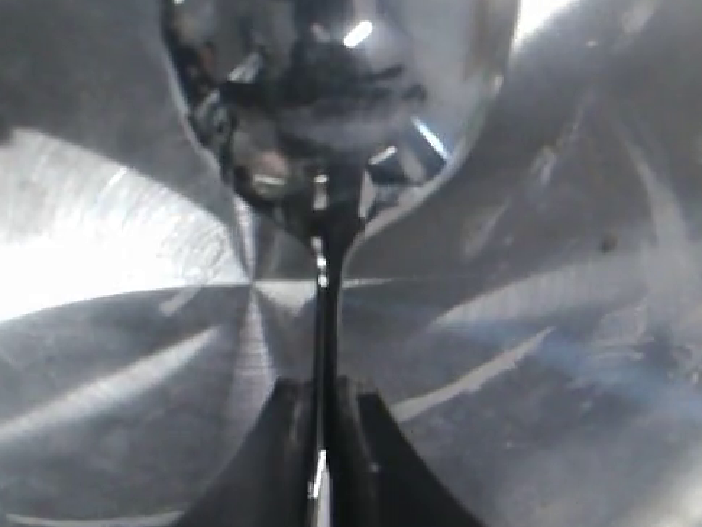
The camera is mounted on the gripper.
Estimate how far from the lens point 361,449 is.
93mm.
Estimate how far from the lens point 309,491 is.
93mm.
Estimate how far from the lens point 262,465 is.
88mm.
